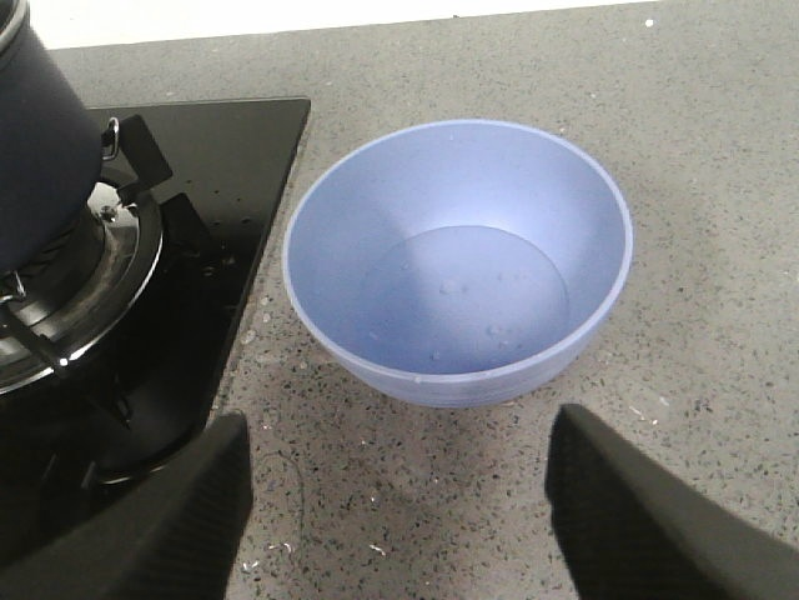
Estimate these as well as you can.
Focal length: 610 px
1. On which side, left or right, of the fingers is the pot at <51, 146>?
Left.
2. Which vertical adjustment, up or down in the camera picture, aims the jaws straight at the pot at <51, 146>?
Up.
